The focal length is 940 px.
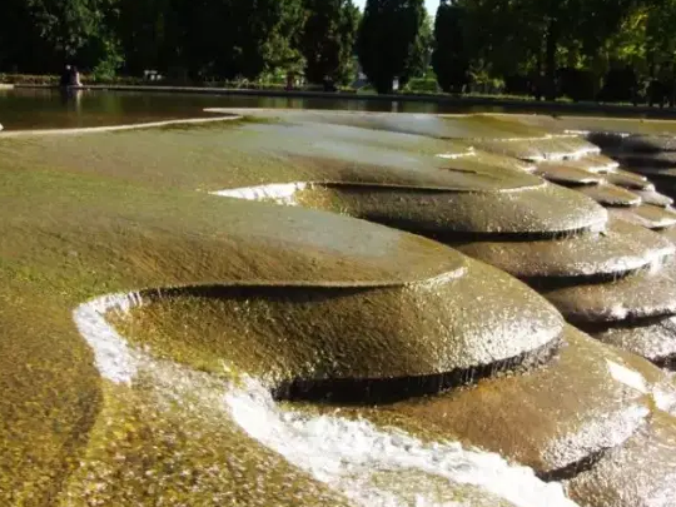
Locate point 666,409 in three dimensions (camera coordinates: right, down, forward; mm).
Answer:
(2803, 1335, 8036)

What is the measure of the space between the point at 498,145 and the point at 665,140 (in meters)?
6.59

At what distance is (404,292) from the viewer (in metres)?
7.01

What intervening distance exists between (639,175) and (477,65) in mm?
39050

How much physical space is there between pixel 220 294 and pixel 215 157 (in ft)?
16.8

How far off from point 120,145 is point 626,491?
778 cm

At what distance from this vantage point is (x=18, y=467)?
3.62 metres

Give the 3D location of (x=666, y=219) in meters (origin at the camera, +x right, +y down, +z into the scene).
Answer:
(5.08, -0.52, 14.58)

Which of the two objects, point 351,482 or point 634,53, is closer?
point 351,482

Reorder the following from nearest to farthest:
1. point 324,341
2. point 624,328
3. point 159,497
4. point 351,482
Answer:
1. point 159,497
2. point 351,482
3. point 324,341
4. point 624,328

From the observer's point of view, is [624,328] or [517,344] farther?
[624,328]

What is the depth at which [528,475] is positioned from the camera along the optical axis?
240 inches

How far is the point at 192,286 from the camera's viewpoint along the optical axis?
646 cm

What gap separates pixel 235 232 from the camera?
299 inches

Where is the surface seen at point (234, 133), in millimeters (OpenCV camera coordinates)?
(-1579, -1837, 14358)

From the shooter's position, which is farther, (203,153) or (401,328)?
(203,153)

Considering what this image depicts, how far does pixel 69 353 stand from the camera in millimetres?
4841

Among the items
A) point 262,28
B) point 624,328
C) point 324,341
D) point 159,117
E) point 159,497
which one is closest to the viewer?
point 159,497

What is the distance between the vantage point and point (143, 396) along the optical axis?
183 inches

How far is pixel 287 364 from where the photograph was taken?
6186 mm

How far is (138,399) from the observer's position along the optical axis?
454cm

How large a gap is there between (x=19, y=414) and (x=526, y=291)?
497 cm

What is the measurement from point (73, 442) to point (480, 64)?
177ft
